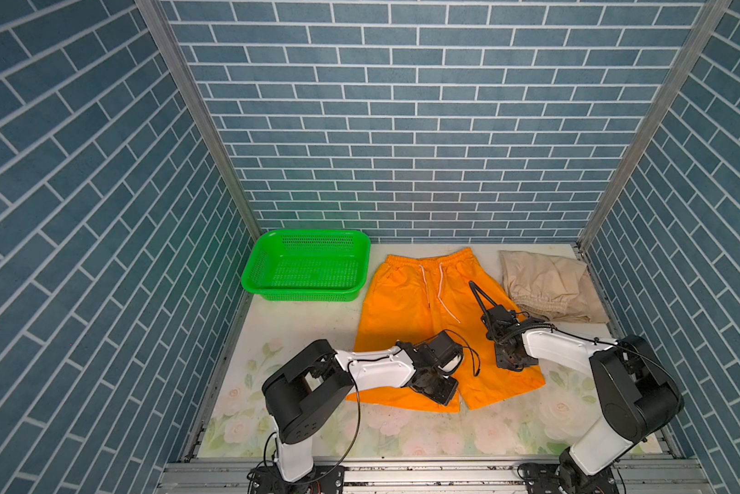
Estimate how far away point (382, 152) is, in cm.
100.3
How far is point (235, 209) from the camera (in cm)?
112.1
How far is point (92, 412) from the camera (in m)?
0.600
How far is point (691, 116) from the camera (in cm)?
80.7
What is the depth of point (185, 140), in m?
0.863
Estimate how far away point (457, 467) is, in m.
0.787
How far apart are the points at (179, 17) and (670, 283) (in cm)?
133.3
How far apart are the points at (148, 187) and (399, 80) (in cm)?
63.2
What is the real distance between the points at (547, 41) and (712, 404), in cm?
89.9
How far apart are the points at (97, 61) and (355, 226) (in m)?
0.742
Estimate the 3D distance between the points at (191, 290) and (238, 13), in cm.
66.3
